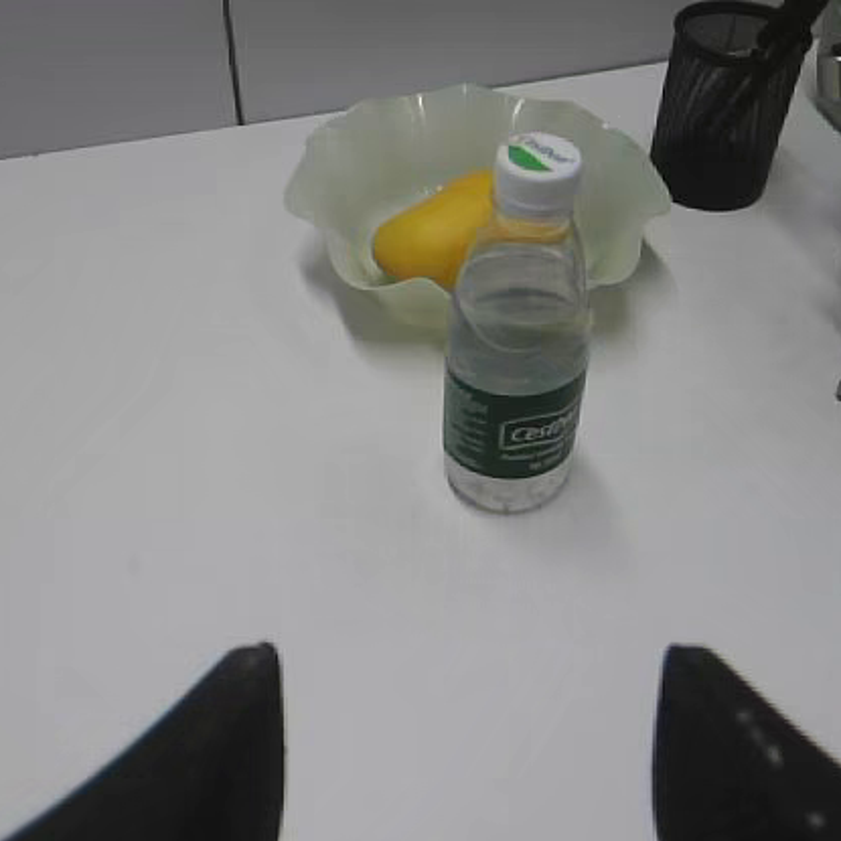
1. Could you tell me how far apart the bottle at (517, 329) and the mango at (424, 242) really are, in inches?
6.6 in
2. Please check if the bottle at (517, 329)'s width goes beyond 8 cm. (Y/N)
N
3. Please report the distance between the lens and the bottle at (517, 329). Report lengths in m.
0.383 m
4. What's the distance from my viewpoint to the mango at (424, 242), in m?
0.533 m
